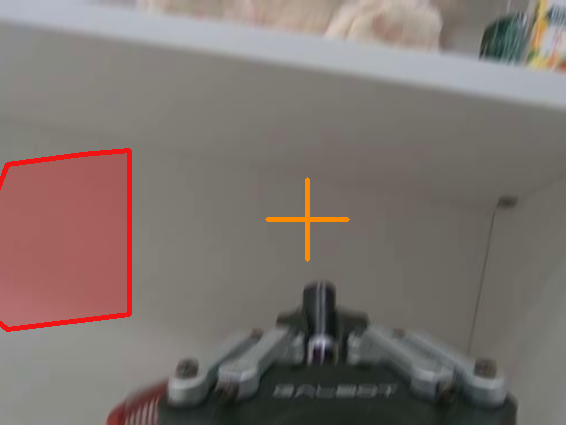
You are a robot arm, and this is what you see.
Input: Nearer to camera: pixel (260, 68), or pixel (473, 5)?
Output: Pixel (260, 68).
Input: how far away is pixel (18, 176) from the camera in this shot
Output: 50.7 centimeters.
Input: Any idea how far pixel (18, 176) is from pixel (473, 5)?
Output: 52.4 centimeters.
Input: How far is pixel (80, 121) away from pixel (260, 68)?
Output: 28.9 centimeters.
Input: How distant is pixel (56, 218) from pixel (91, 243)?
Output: 5.2 centimeters.
